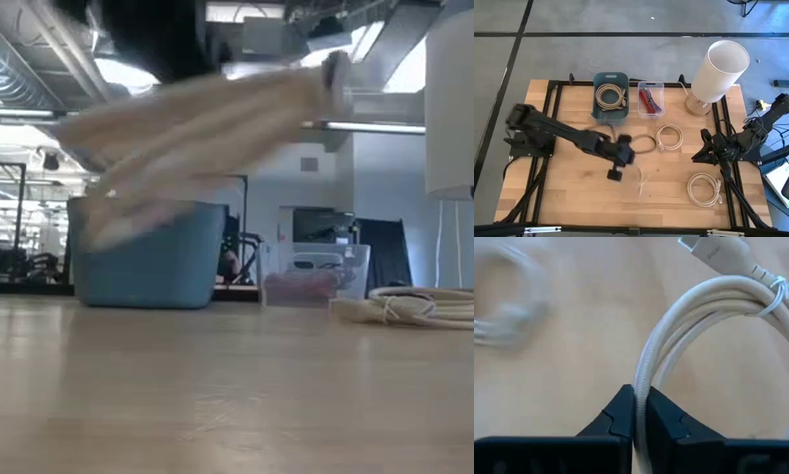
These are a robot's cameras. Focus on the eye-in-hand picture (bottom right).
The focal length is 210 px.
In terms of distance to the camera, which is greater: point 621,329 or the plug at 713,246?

Point 621,329

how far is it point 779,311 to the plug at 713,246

0.047 metres

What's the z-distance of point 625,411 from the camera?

0.075 metres

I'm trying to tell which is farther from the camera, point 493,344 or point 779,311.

Point 493,344

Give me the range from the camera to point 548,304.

0.264 metres

